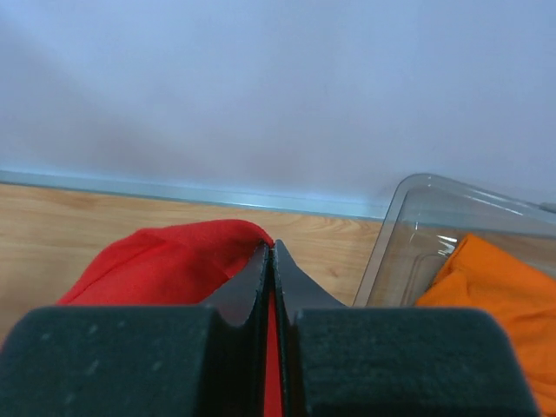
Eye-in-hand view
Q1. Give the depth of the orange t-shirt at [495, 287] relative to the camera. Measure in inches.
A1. ~16.8 in

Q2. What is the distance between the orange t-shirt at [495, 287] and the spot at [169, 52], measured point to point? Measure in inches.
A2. ~18.9 in

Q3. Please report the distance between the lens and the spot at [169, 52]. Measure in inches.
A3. ~13.7 in

